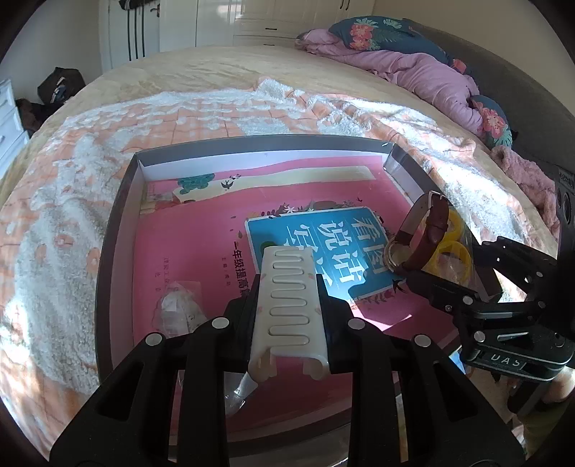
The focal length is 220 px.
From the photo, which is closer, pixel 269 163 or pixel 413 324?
pixel 413 324

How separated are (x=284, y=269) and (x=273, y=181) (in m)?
0.12

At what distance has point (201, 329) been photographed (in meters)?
0.07

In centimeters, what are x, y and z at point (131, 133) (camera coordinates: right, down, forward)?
(-22.9, -14.1, 24.4)

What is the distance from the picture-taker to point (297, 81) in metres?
0.49

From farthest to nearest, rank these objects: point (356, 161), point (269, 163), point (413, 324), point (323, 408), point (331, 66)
point (331, 66)
point (356, 161)
point (269, 163)
point (413, 324)
point (323, 408)

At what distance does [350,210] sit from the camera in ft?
0.66

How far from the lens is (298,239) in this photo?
0.554ft

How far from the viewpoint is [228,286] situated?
139 mm

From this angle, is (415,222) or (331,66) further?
(331,66)

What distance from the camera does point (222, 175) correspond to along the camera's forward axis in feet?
0.68

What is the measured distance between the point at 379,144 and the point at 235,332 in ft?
0.85

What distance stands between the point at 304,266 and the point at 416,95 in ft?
3.82

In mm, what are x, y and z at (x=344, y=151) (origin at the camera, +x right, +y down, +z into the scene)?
(66, -89, 240)

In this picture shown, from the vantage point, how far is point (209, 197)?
18.6cm

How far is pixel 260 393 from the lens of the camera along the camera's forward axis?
0.10 metres

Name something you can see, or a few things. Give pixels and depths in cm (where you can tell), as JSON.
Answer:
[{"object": "pink book", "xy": [201, 230], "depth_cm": 16.3}, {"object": "grey shallow tray", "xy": [119, 201], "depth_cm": 12.9}, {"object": "pink duvet", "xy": [431, 79], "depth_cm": 67.8}, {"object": "small clear packet", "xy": [180, 313]}, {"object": "white ribbed plastic holder", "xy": [291, 305], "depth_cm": 8.4}]

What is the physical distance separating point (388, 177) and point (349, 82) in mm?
556
